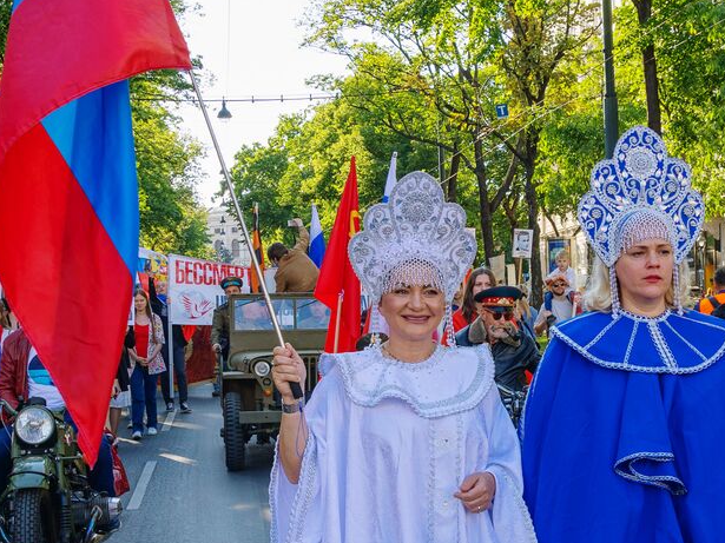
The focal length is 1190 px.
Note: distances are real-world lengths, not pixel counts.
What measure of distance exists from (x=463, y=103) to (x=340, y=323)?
31.0 meters

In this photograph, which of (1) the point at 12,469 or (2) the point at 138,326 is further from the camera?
(2) the point at 138,326

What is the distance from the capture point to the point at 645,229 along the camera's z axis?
3711 millimetres

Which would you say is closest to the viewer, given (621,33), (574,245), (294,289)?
(294,289)

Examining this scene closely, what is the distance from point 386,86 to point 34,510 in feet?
107

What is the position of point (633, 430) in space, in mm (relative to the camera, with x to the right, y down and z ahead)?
(807, 473, 3474)

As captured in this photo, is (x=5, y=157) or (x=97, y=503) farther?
(x=97, y=503)

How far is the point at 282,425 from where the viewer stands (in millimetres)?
3615

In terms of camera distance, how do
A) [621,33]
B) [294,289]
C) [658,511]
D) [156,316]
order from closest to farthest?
[658,511]
[294,289]
[156,316]
[621,33]

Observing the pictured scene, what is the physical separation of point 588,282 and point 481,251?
41601 millimetres

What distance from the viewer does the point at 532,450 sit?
369 centimetres

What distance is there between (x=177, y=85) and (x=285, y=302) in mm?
13924

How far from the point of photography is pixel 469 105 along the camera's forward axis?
3696 cm

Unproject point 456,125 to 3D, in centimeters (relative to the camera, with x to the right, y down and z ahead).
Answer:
(295, -452, 3725)

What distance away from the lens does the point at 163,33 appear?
13.9ft

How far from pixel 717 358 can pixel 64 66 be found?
232 centimetres

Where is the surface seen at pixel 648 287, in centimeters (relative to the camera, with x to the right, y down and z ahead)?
(90, 5, 368)

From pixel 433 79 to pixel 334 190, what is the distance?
9.89 metres

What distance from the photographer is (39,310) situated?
160 inches

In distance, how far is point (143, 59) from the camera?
4145mm

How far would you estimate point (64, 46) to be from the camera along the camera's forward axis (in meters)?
4.05

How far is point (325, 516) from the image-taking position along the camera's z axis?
11.7 feet

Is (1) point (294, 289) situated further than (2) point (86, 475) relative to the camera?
Yes
